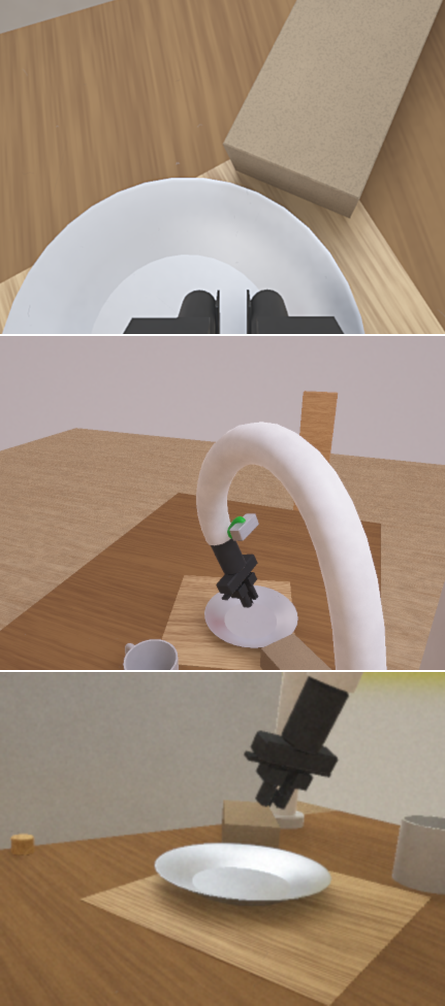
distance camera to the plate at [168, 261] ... 26.5 centimeters
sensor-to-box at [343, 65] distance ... 23.8 centimeters
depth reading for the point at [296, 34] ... 25.1 centimeters
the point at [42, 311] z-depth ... 25.7 centimeters
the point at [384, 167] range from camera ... 26.5 centimeters
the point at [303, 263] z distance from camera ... 23.7 centimeters
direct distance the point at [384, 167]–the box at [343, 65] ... 7.2 centimeters
